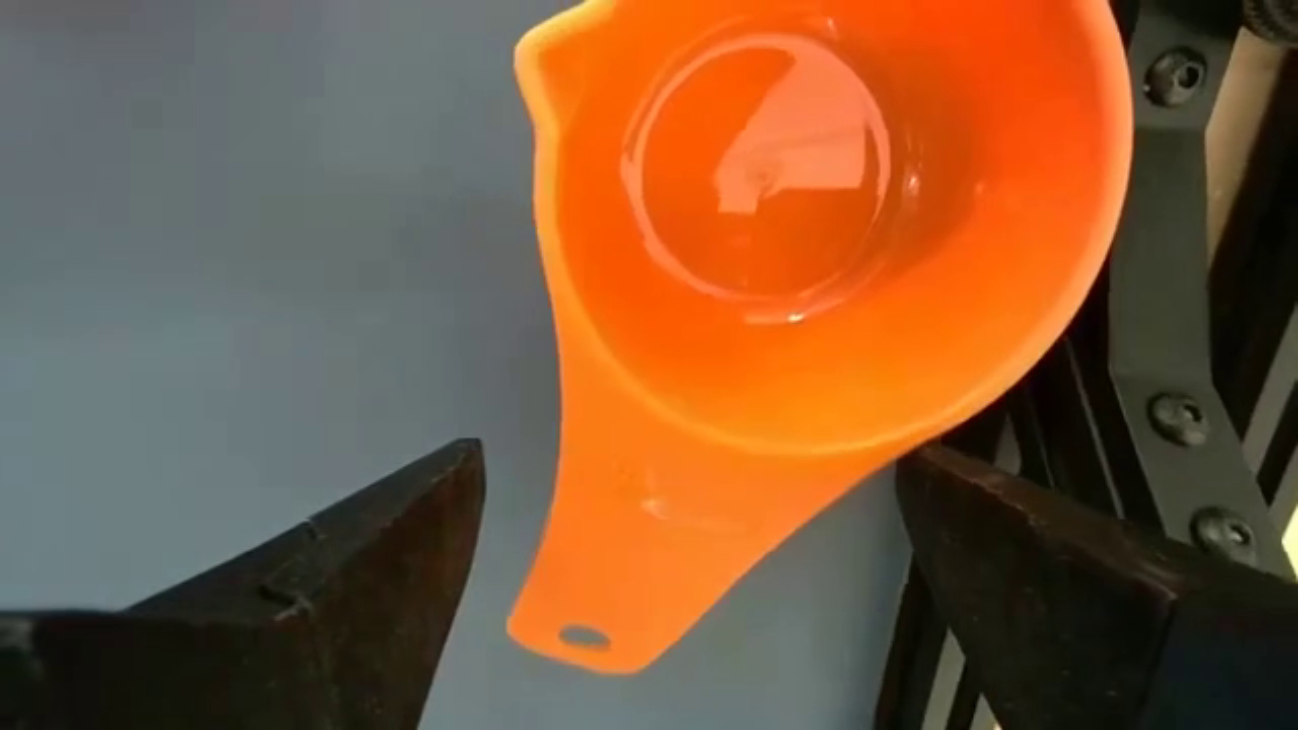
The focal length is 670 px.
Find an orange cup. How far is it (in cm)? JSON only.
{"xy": [832, 165], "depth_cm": 12.3}
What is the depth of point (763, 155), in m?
0.123
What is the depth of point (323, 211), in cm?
14.9
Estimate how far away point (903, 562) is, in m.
0.196
